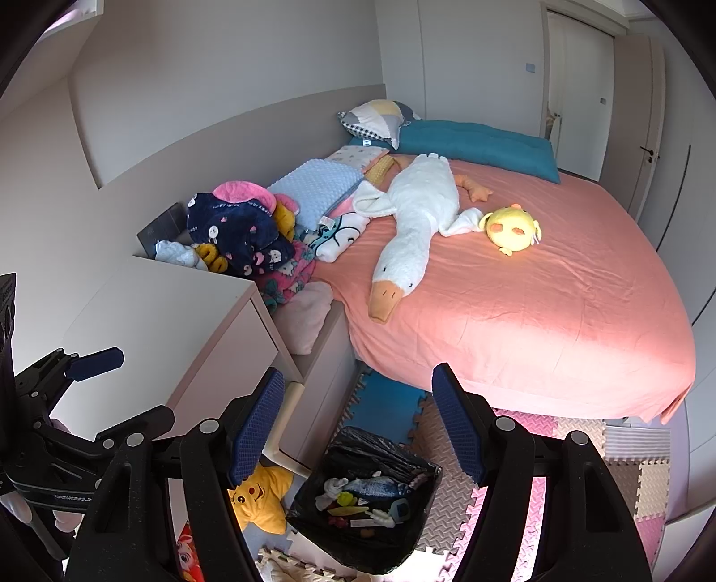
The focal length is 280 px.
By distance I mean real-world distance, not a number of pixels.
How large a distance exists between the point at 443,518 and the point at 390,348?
2.036 ft

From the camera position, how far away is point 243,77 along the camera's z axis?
2.353ft

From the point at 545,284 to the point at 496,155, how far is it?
3.551 feet

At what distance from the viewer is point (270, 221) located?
25.00 inches

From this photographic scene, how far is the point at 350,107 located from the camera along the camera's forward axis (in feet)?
5.107

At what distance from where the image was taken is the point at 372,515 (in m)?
0.647

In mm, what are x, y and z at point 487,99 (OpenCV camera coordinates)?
(1218, -1897, 1856)

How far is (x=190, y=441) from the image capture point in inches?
2.65

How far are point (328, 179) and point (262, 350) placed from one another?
745 mm

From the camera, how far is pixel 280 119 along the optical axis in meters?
0.999

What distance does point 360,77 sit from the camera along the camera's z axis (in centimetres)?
159.1

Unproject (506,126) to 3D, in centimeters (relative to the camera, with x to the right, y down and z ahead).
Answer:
(144.3, -169.0, 197.4)

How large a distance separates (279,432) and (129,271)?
532 mm

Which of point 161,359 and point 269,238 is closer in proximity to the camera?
point 161,359

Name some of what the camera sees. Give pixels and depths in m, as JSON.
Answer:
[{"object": "yellow star", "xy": [257, 497], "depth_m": 0.694}]

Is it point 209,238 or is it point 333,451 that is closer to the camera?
point 209,238

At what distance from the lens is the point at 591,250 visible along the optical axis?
0.808m
